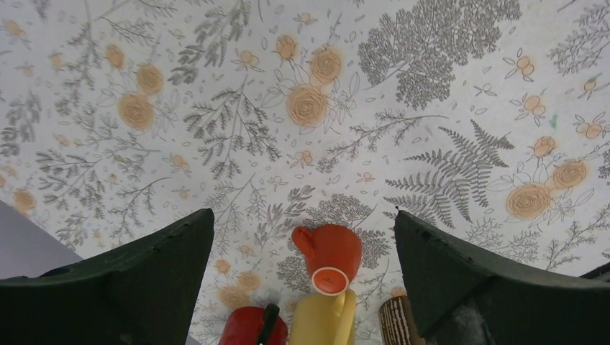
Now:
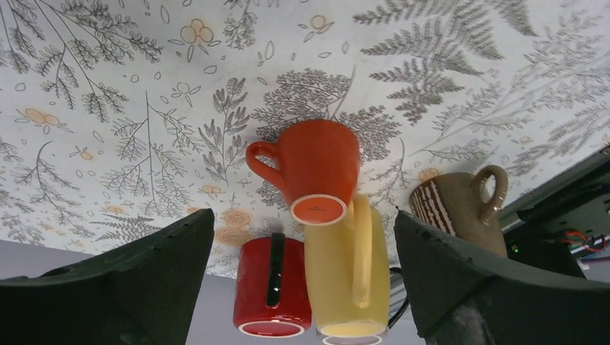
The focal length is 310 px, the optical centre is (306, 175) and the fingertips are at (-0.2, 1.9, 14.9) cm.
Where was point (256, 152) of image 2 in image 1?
[300, 232]
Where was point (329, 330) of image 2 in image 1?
out of view
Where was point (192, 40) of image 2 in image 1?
[299, 159]
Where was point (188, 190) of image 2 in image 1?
[230, 244]
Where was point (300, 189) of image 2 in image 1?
[324, 262]
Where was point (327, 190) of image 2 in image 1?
[341, 268]
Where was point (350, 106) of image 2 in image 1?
[365, 226]
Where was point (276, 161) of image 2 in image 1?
[309, 242]
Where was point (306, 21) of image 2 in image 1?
[361, 173]
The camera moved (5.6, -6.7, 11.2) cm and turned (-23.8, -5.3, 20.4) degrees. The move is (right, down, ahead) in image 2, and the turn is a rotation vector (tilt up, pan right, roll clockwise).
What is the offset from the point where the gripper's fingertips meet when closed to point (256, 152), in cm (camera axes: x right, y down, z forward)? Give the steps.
Same point in image 1: (300, 232)
Lens distortion: small
Corrected for the turn = (300, 232) rotated by (23.8, 5.3, -20.4) degrees = (326, 97)
Parallax in x = 326 − 256 = 70 px
Pixels from centre = 326 − 306 = 20 px
Depth = (focal length × move right − pixels from centre × move ahead) / parallax = (310 × 5.6 − 20 × 11.2) / 70 = (1736 − 224) / 70 = 1512 / 70 = 21.6 cm
Right of the camera = (x − centre x) × depth / focal length = (256 − 306) × 21.6 / 310 = -3.5 cm
Down from the camera = (y − centre y) × depth / focal length = (152 − 175) × 21.6 / 310 = -1.6 cm
Offset = (right, down, depth) − fingertips = (-3.5, -1.6, 21.6) − (-0.2, 1.9, 14.9) = (-3.3, -3.5, 6.7) cm
Would closing now pinch that exact spot? no
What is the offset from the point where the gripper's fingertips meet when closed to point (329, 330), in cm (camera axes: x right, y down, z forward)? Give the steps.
Same point in image 1: out of view, so can't triangulate
Depth ≈ 25.6 cm
Right of the camera = (x − centre x) × depth / focal length = (329 − 306) × 25.6 / 310 = 1.9 cm
Down from the camera = (y − centre y) × depth / focal length = (330 − 175) × 25.6 / 310 = 12.8 cm
Offset = (right, down, depth) − fingertips = (1.9, 12.8, 25.6) − (-0.2, 1.9, 14.9) = (2.1, 10.9, 10.7) cm
Would closing now pinch that exact spot? no
